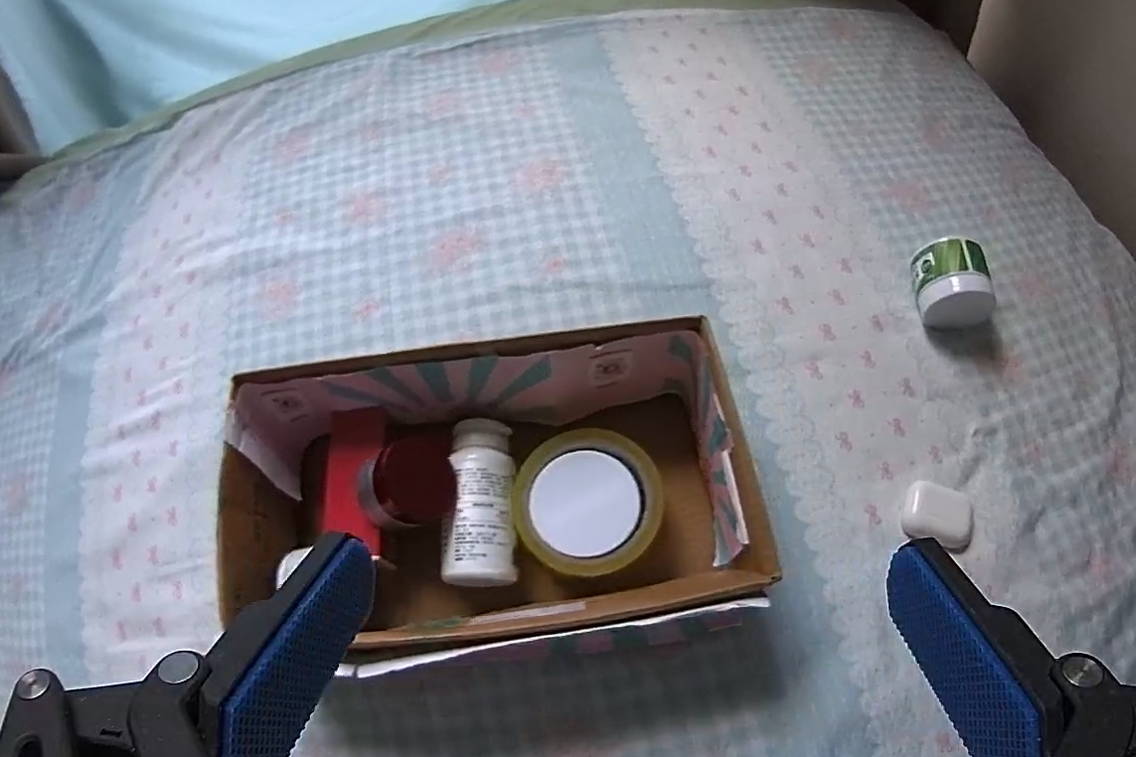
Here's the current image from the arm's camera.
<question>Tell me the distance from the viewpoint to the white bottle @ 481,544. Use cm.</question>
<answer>The depth of the white bottle @ 481,544 is 35.5 cm.</answer>
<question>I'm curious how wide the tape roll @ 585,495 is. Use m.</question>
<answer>The span of the tape roll @ 585,495 from edge to edge is 0.095 m.</answer>
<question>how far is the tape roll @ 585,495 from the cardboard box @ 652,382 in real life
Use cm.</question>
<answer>The segment joining the cardboard box @ 652,382 and the tape roll @ 585,495 has a length of 9.6 cm.</answer>
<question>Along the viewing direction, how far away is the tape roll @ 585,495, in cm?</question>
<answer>Seen from the camera, the tape roll @ 585,495 lies at a depth of 37.8 cm.</answer>
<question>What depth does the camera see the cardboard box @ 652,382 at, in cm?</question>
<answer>The cardboard box @ 652,382 appears at a camera distance of 42.9 cm.</answer>
